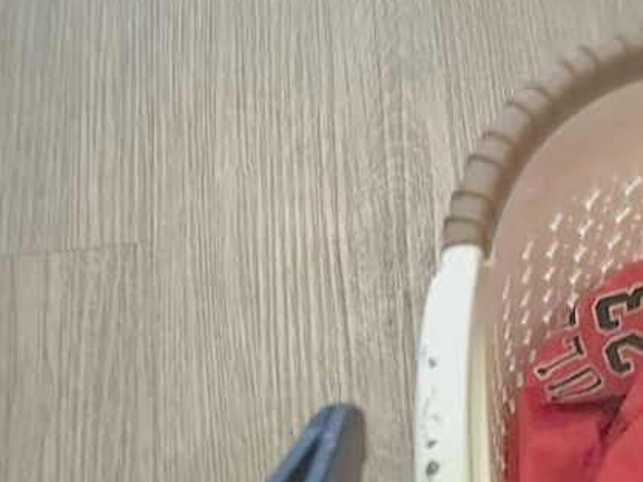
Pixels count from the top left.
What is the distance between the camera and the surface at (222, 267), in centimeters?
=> 34.8
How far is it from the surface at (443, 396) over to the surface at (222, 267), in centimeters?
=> 21.1
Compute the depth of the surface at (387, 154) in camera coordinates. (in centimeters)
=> 35.9
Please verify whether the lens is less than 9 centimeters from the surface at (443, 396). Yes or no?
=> No
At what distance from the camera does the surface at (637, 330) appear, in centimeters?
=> 24.5
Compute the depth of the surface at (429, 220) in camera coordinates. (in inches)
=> 13.4
